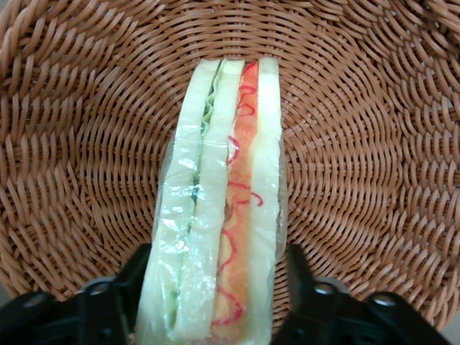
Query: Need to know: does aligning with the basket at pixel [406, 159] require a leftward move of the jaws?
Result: No
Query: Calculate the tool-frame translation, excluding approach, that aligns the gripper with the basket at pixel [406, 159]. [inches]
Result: 4.7in to the right, then 1.6in up
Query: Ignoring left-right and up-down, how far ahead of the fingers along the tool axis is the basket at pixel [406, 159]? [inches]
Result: Approximately 2.1in
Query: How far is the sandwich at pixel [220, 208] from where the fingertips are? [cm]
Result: Approximately 4.7cm
